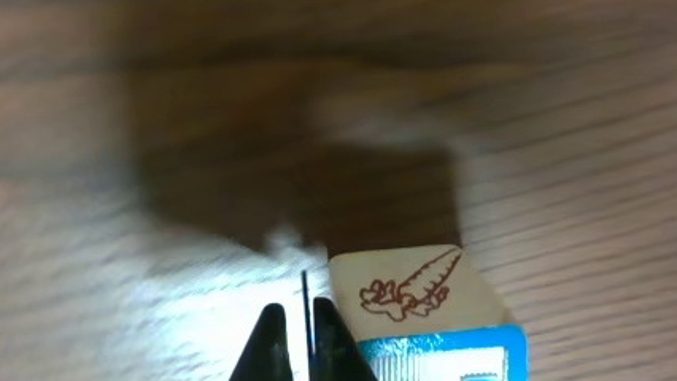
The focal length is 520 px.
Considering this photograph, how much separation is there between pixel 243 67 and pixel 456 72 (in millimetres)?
42

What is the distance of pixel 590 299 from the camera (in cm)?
12.4

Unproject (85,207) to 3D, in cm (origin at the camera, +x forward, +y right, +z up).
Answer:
(10.3, -5.3, -0.4)

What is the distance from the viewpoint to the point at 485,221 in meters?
0.12

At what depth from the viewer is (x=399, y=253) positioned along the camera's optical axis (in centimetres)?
11.3

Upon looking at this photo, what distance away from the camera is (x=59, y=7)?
0.298 feet

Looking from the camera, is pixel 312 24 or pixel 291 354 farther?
pixel 291 354

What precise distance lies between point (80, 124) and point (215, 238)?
3.6 cm

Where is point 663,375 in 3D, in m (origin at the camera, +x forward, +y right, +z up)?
(0.133, 0.077, -0.044)

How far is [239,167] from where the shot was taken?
4.13 inches

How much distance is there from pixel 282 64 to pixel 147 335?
0.07 meters

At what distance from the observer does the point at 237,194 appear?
0.350ft

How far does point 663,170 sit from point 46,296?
136 millimetres

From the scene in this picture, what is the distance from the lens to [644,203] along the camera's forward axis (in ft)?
0.39

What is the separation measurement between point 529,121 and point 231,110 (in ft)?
0.20

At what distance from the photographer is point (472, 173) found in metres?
0.11

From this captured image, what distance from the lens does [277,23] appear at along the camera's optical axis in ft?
0.32

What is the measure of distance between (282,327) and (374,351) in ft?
0.06

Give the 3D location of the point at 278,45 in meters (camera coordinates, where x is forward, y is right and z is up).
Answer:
(0.098, -0.012, 0.028)
